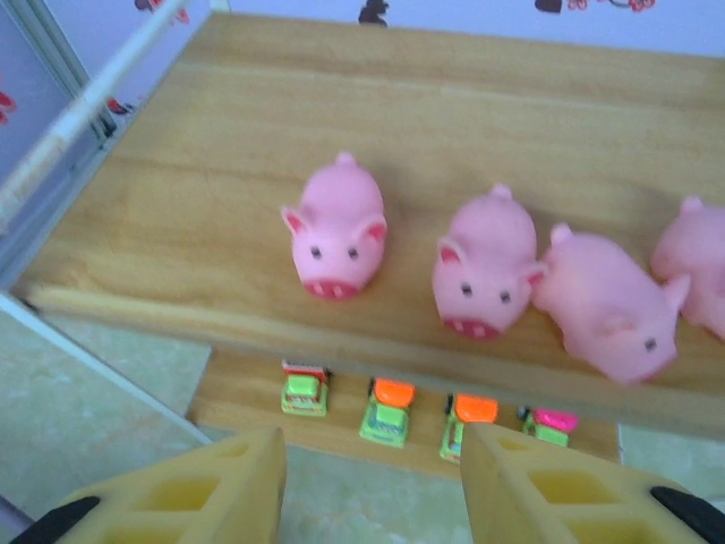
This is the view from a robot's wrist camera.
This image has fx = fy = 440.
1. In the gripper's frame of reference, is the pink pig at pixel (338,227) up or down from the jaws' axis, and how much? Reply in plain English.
The up/down offset of the pink pig at pixel (338,227) from the tool axis, in the gripper's own frame, is 0.028 metres up.
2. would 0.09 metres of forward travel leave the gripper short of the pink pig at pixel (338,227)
No
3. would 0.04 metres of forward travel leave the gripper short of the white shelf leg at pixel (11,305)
Yes
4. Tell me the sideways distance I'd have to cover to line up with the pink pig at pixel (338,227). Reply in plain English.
I need to move sideways to line up with the pink pig at pixel (338,227), and the move is 0.010 metres left.
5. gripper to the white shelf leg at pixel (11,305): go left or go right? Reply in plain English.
Aligning the TCP with the white shelf leg at pixel (11,305) requires a shift to the left.
